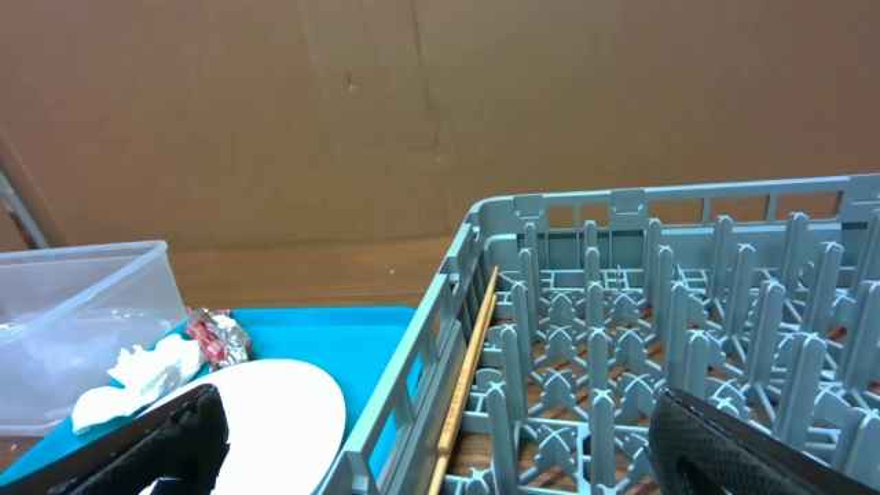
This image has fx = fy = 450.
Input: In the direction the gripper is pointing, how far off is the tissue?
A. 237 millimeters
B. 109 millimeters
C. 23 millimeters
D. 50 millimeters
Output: A
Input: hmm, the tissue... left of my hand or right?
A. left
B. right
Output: A
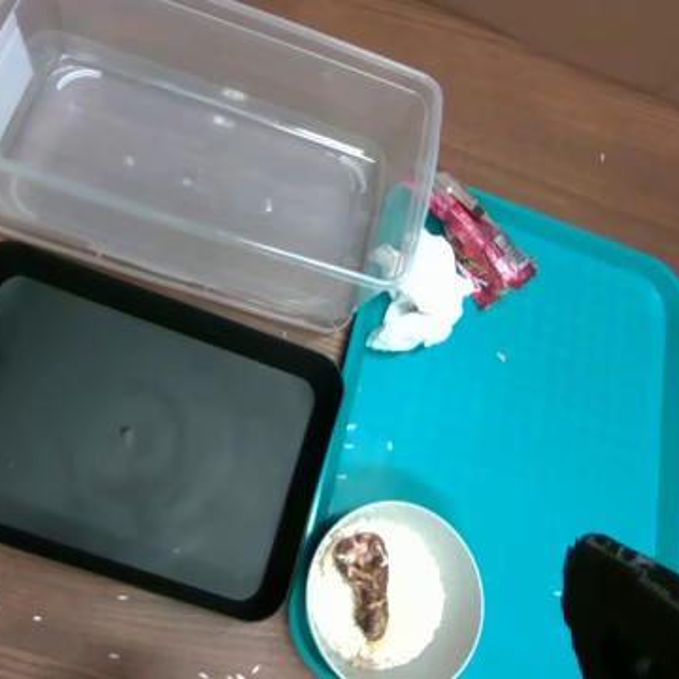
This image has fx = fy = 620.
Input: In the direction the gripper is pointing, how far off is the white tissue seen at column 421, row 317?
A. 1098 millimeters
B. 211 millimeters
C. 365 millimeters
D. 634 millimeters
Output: C
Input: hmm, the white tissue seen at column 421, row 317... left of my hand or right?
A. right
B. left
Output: A
